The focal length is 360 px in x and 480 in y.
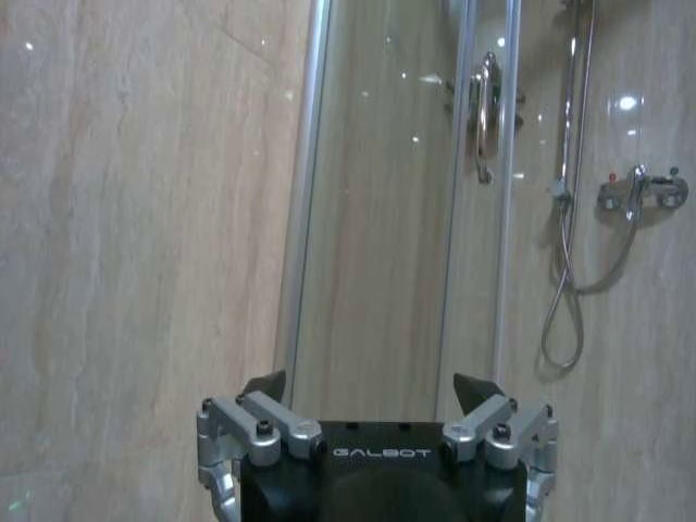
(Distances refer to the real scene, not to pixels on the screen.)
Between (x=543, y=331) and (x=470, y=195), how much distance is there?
798 mm

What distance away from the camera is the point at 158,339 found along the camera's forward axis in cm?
59.9

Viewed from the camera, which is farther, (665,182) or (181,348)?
(665,182)

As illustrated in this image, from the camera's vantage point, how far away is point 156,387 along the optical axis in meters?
0.599

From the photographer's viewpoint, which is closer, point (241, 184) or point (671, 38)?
point (241, 184)

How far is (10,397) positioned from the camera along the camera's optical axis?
46.9cm

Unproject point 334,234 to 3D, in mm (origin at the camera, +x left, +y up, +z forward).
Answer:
(41, 46, 727)

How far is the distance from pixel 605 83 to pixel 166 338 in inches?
54.51

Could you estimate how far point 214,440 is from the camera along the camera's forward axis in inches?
5.83

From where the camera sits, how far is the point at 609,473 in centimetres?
102.4

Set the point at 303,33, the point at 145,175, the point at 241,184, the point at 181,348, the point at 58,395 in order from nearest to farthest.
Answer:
the point at 58,395
the point at 145,175
the point at 181,348
the point at 241,184
the point at 303,33

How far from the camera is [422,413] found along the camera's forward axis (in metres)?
0.558

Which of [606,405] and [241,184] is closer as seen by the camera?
[241,184]

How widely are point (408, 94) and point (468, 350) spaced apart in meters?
0.360

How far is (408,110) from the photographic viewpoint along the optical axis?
647 mm

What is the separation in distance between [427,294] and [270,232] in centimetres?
35.7

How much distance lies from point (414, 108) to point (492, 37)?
147mm

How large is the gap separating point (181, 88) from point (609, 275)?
121.0 cm

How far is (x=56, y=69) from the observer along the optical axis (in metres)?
0.493

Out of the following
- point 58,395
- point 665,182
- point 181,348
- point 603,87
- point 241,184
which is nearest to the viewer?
point 58,395

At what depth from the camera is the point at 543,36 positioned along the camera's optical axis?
129.7 centimetres

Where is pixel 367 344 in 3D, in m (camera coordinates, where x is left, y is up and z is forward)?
(-0.023, -0.109, 0.643)

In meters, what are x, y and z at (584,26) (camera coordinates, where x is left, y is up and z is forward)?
(-0.779, 0.604, 1.196)
